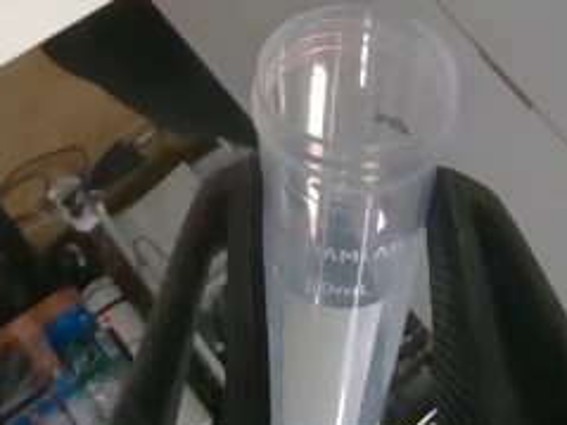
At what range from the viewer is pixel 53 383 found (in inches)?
35.05

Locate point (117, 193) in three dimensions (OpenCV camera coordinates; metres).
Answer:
(-0.460, -0.051, 2.139)

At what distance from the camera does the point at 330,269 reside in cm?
12.7

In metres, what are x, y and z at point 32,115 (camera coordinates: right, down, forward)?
(-0.539, -0.208, 1.651)

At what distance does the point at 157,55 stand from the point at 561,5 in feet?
2.229

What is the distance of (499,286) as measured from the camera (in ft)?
0.334

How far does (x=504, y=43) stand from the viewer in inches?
17.32

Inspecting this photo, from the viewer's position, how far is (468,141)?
0.520m

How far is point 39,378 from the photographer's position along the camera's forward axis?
2.822 feet

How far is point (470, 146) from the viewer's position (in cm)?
52.1

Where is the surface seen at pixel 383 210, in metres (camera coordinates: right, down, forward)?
(0.015, 0.000, 0.118)

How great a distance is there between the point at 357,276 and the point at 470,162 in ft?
1.386

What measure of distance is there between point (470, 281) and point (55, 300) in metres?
0.838

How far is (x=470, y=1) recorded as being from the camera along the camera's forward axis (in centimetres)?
44.1

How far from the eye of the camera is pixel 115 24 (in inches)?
40.20
